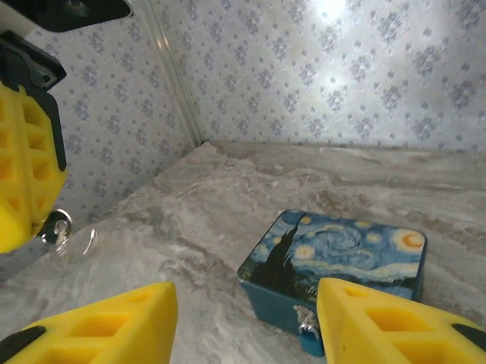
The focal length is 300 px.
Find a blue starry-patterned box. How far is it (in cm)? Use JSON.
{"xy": [306, 246], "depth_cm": 34.0}
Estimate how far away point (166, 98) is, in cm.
90.9
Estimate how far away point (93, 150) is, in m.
0.760
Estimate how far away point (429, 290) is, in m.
0.335
